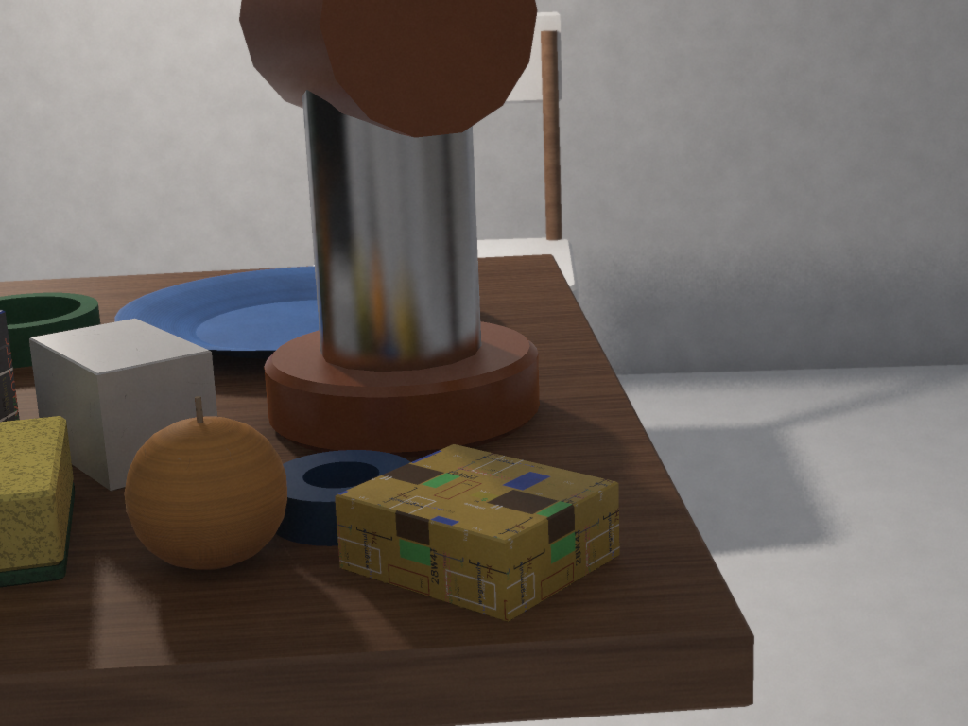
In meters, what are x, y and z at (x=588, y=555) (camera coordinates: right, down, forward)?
(0.039, 0.072, 0.541)

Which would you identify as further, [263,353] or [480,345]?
[263,353]

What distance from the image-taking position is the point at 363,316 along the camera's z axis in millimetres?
690

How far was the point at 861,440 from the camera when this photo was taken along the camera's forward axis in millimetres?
2853

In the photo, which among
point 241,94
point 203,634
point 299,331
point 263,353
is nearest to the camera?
point 203,634

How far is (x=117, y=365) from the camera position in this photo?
647 mm

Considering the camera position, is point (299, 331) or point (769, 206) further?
point (769, 206)

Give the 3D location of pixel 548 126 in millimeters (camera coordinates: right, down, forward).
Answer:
(112, -408, 2495)

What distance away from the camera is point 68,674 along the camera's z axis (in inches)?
19.11

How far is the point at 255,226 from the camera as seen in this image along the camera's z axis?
328.1 centimetres

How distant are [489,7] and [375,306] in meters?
0.148

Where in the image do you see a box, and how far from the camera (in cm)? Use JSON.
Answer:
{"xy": [118, 389], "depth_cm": 64.2}

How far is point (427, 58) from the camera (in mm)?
642

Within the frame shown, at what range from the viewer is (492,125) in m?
3.205

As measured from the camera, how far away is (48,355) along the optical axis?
683 mm

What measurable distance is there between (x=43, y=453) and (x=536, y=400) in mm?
245

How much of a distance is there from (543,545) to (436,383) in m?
0.171

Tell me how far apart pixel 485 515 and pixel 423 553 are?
2.7cm
